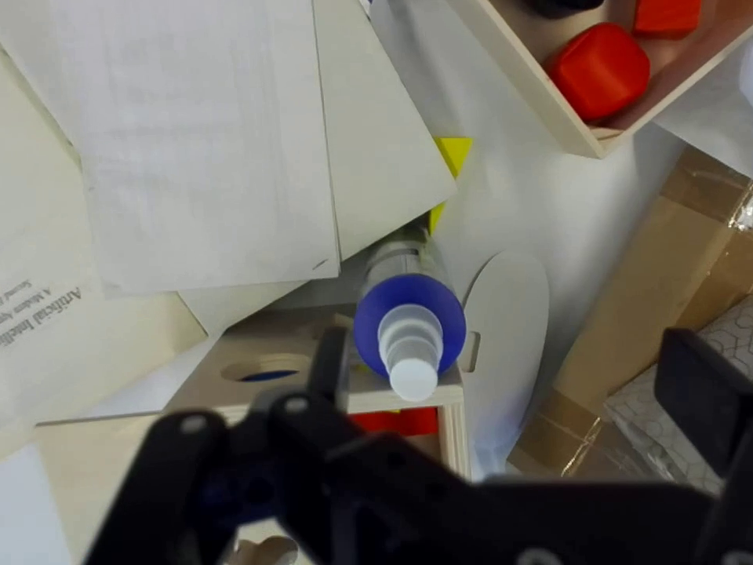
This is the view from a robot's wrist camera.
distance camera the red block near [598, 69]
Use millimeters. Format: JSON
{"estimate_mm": 321}

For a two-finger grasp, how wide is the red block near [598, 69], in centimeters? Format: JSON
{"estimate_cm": 4.8}

